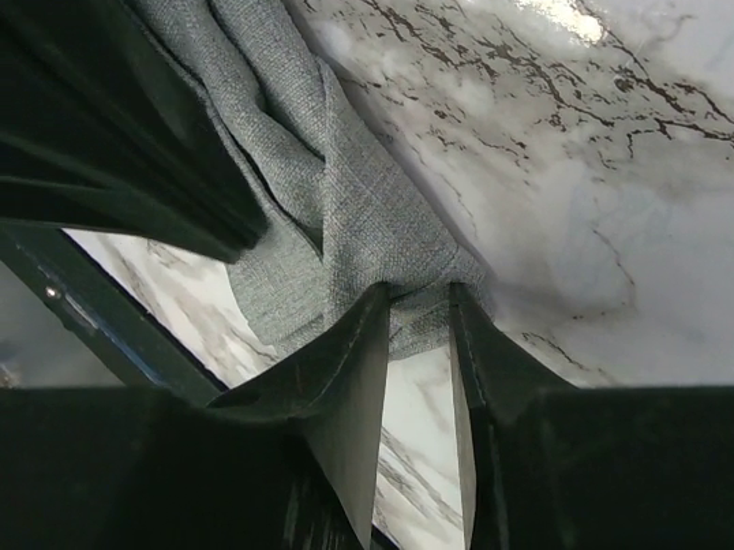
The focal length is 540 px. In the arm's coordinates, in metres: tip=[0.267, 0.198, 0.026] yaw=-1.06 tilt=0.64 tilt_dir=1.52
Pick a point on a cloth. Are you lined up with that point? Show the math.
Cloth: pixel (352, 225)
Where the gripper would land if lowered vertically: (422, 292)
Offset right in the image ≈ -0.017 m
Offset up in the image ≈ 0.020 m
Image right, in the arm's axes = (cos(yaw), sin(yaw)) = (cos(-1.06), sin(-1.06)) = (0.489, -0.872)
Image up, in the arm's axes = (-sin(yaw), cos(yaw)) = (0.872, 0.489)
Move = offset right × image right + offset up × image up = -0.017 × (0.489, -0.872) + 0.020 × (0.872, 0.489) = (0.009, 0.025) m
Target = tip + move = (0.267, 0.198) + (0.009, 0.025) = (0.276, 0.223) m
Length of the move = √(0.009² + 0.025²) = 0.027 m
Lined up (within 0.02 m)? 0.027 ≥ 0.02, so no
